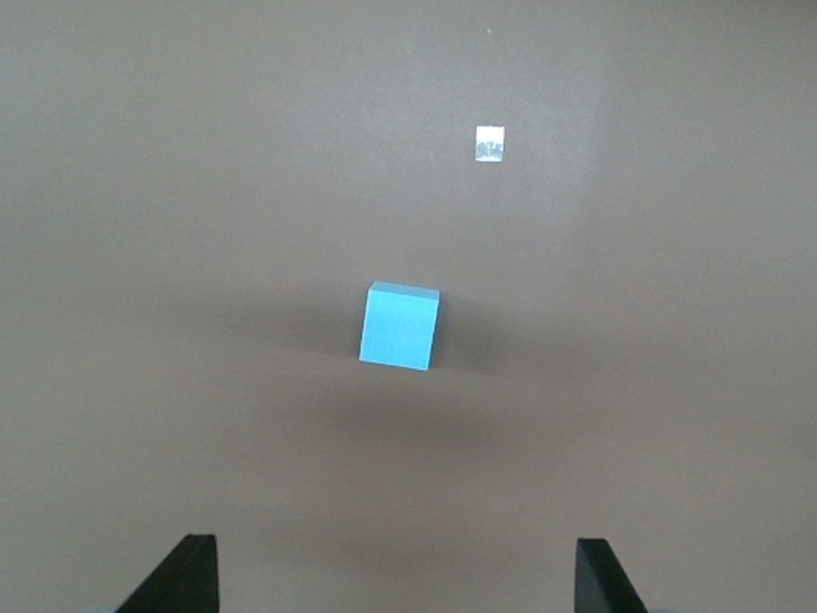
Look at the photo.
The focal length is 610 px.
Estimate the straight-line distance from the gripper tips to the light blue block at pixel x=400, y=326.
358 millimeters.
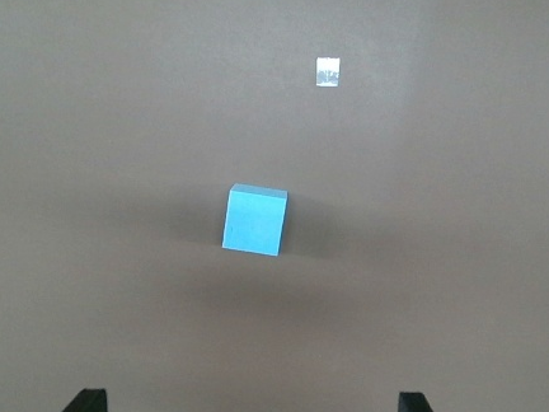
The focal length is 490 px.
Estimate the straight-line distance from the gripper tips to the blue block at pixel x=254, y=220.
356 millimeters.
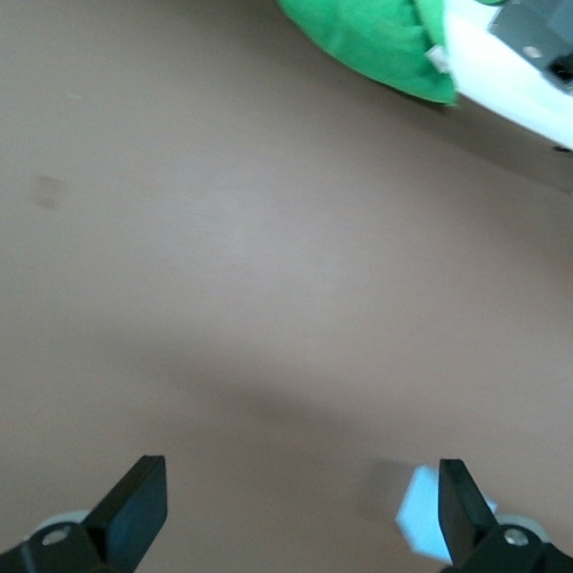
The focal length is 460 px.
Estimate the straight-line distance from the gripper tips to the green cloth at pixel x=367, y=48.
379 millimeters.
